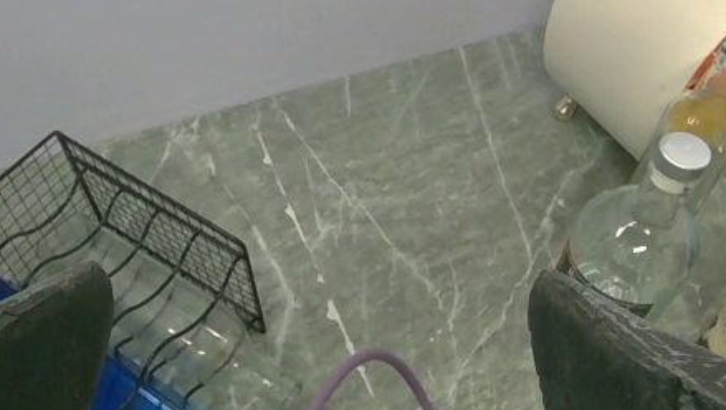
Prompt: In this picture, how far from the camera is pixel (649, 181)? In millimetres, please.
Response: 488 millimetres

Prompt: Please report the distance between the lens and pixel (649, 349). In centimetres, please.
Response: 10.0 centimetres

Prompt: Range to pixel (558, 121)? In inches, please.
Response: 31.6 inches

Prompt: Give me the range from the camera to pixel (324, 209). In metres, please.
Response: 0.719 metres

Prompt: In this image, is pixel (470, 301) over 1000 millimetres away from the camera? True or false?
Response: false

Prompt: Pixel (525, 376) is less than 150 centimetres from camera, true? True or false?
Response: true

